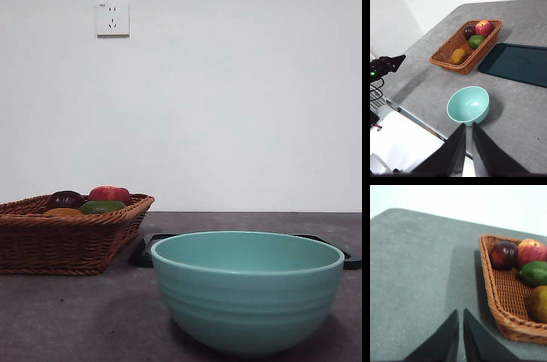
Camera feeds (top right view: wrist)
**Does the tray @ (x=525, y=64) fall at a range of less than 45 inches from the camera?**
Yes.

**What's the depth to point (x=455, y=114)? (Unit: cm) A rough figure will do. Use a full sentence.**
From where the picture was taken, point (x=455, y=114) is about 48 centimetres away.

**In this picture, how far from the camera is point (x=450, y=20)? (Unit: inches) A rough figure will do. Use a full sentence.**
The z-distance from the camera to point (x=450, y=20) is 40 inches.

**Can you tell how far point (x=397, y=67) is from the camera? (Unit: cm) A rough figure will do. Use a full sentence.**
From the viewpoint of this photo, point (x=397, y=67) is 60 centimetres away.

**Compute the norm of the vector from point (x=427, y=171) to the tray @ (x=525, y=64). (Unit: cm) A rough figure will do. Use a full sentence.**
The distance from point (x=427, y=171) to the tray @ (x=525, y=64) is 53 centimetres.

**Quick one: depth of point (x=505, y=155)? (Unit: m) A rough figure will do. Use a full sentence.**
The distance between the lens and point (x=505, y=155) is 0.08 metres.

